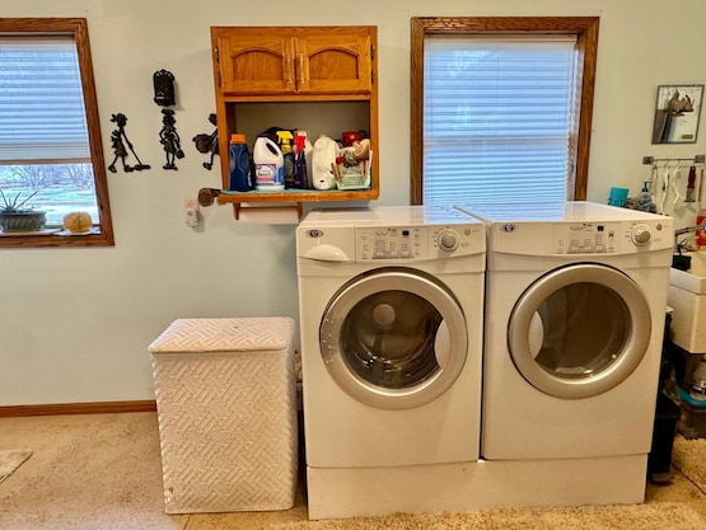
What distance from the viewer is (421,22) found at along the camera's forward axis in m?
2.14

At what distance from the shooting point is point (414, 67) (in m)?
2.19

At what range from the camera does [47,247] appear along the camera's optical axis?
2.40 m

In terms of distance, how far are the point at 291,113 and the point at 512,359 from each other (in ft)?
4.94

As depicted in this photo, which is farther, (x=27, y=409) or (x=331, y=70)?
(x=27, y=409)

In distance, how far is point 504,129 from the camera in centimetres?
237

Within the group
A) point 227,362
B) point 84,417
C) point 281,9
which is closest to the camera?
point 227,362

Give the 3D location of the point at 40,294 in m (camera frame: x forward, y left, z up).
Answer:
(2.46, 1.61, -0.15)

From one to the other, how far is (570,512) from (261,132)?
2.07 meters

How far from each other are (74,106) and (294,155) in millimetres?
1168

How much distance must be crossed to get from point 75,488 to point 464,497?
5.29 ft

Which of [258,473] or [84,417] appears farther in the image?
[84,417]

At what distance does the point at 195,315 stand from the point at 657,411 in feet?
7.13

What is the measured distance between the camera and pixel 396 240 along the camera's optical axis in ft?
5.14

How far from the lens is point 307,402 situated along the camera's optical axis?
5.61ft

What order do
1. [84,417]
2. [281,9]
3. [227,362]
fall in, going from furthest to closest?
[84,417] → [281,9] → [227,362]

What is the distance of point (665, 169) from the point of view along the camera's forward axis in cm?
233

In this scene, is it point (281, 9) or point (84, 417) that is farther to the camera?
point (84, 417)

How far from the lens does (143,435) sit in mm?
2380

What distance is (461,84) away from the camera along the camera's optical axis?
2.31m

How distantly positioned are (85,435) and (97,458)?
237 mm

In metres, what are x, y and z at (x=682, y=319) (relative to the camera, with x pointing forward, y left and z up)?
(2.06, -1.51, -0.25)

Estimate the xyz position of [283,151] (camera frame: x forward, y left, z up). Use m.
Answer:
(2.05, 0.31, 0.50)
